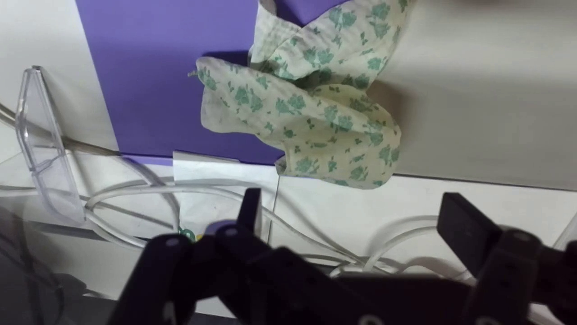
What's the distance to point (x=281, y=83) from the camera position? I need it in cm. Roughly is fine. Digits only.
28
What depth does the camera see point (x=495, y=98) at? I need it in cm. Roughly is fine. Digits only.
31
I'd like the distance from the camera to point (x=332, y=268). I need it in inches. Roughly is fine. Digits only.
18
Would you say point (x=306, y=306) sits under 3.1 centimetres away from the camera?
no
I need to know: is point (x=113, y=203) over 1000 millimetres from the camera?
no
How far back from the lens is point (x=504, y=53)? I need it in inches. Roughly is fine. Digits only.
11
